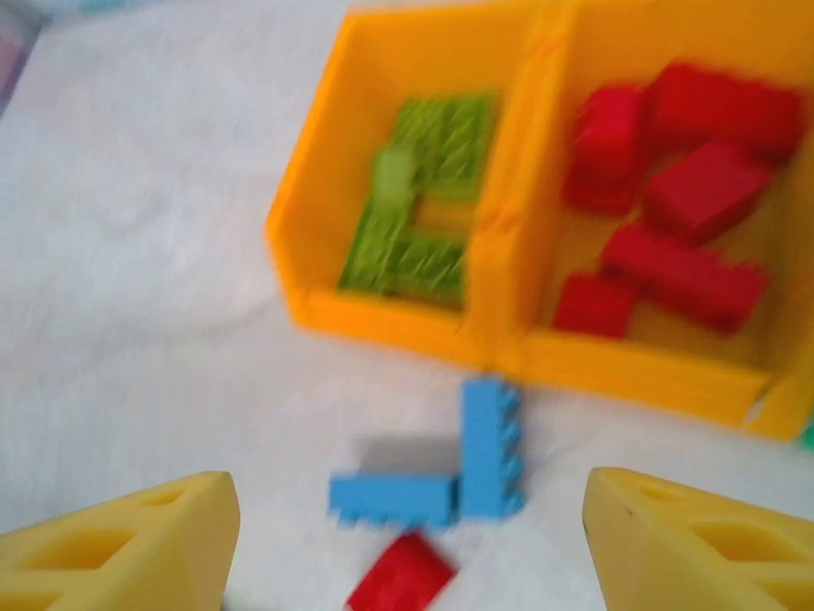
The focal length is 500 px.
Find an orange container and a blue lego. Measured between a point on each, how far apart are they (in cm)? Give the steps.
Orange container: pixel (543, 54), depth: about 22.4 cm
Blue lego: pixel (490, 439), depth: about 22.9 cm
Difference across the image: about 17.6 cm
Depth difference = 22.9 - 22.4 = 0.5 cm
Total distance = sqrt(difference across the image^2 + depth difference^2) = sqrt(17.6^2 + 0.5^2) = 17.6 cm
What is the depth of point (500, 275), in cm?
20.5
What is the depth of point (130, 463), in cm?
34.8
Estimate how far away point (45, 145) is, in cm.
52.3
